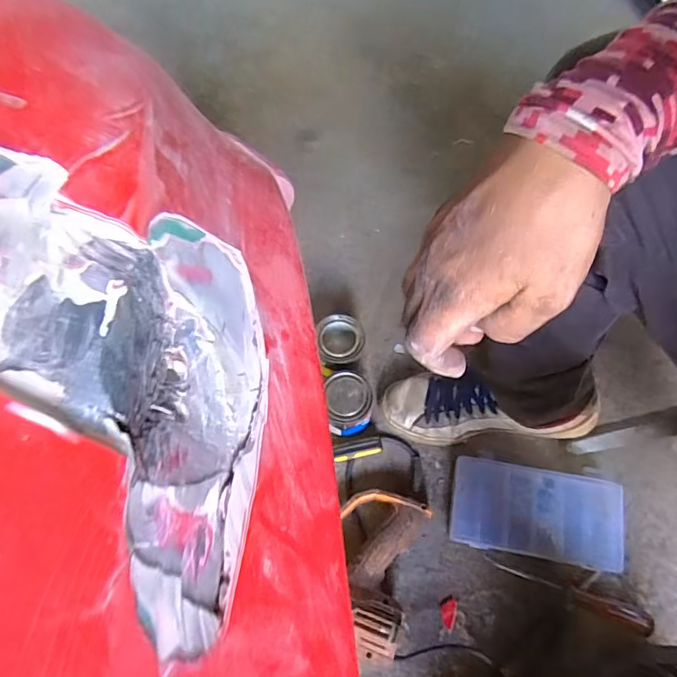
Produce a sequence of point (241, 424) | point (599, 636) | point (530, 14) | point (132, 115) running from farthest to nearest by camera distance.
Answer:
point (530, 14) > point (599, 636) > point (132, 115) > point (241, 424)

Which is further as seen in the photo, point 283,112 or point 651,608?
point 283,112

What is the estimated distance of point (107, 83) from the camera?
0.217m

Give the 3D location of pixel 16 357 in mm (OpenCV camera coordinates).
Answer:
(-84, 5, 128)

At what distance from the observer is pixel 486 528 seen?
24.54 inches

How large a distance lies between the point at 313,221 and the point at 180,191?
0.683 metres

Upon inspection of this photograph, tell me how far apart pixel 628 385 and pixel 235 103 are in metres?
0.895

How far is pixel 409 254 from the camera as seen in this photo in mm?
833

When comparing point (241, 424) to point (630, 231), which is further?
point (630, 231)

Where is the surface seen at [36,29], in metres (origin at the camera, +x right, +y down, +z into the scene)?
(-0.131, -0.134, 0.215)

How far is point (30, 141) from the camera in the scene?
0.555 feet

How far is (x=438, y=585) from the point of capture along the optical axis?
2.052ft

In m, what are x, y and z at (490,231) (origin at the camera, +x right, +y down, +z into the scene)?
(0.071, -0.050, 0.230)

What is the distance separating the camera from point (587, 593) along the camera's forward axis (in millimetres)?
618

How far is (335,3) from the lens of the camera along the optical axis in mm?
1486

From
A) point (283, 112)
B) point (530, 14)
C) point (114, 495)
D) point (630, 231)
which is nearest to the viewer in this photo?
point (114, 495)

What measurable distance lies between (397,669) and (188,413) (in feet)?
1.911

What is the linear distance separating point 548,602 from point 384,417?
30.6 cm

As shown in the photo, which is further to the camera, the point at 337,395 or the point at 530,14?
the point at 530,14

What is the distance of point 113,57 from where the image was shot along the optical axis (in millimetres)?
242

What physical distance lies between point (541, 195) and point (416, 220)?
660 mm

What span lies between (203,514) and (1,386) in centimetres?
6.4

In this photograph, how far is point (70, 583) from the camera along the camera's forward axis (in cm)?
10.6
